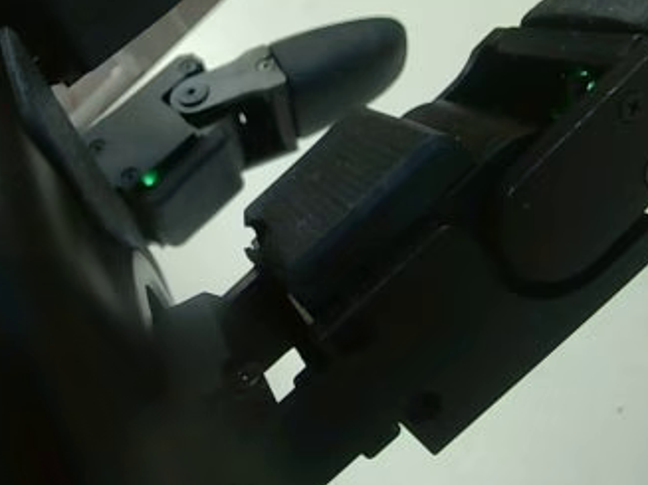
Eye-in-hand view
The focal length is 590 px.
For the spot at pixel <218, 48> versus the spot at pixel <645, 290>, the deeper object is the spot at pixel <218, 48>.
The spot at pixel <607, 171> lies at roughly 7.4 centimeters from the camera.
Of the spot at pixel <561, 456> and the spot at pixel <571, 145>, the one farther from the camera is the spot at pixel <561, 456>.
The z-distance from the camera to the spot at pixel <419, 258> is 7.0 centimeters.
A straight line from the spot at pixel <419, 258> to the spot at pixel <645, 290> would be 19.1 centimeters long.
